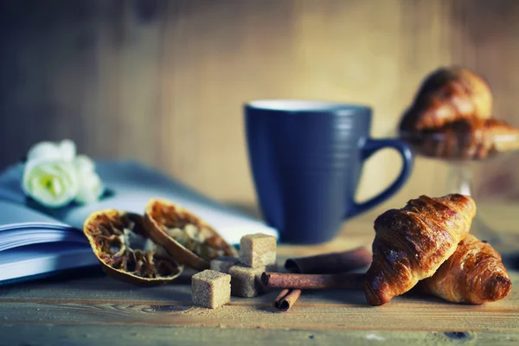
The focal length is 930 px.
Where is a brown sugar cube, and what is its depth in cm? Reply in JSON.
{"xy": [258, 250], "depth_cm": 55.2}
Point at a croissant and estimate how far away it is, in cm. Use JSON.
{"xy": [415, 243], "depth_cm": 51.6}
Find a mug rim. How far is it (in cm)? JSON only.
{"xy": [304, 105], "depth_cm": 71.3}
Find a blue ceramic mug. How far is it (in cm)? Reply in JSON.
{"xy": [313, 165], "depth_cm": 64.6}
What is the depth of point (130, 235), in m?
0.581
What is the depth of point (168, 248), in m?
0.572
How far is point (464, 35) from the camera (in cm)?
83.4
